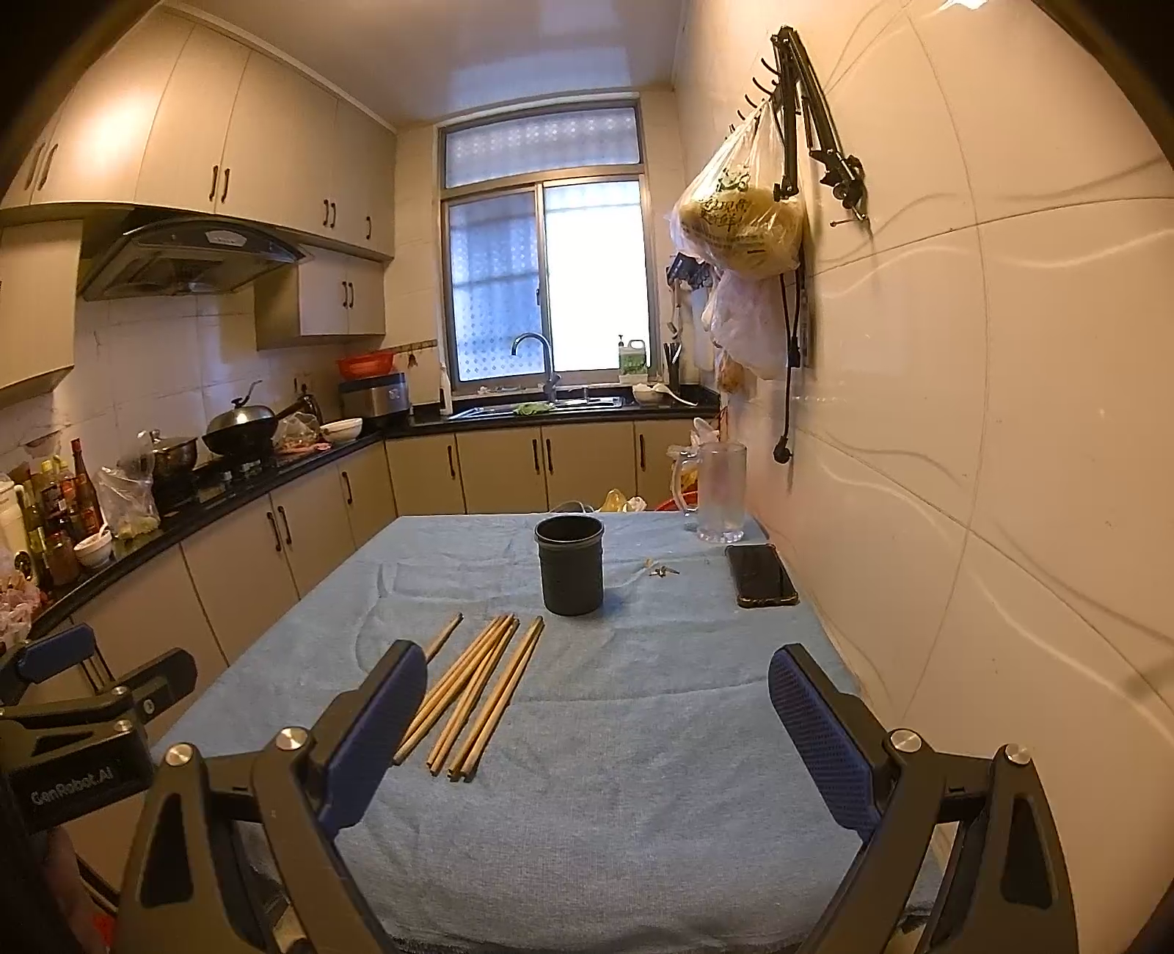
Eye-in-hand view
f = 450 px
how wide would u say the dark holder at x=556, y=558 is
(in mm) 72
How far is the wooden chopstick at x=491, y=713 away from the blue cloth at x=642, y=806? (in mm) 164
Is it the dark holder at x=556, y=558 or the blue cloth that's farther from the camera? dark holder
